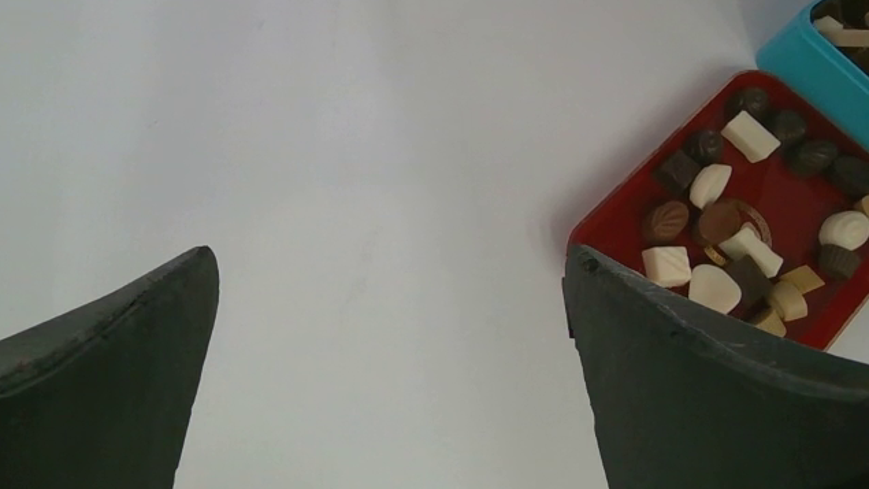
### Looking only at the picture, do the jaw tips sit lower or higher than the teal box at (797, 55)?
lower

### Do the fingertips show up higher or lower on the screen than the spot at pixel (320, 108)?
lower

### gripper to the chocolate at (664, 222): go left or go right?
right

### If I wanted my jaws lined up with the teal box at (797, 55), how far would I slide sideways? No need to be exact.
right by 307 millimeters

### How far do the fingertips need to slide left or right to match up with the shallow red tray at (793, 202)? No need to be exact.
right by 298 millimeters

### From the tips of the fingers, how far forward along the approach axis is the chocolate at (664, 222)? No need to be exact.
about 159 millimeters

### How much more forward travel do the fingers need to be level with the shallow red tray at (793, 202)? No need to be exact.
about 186 millimeters

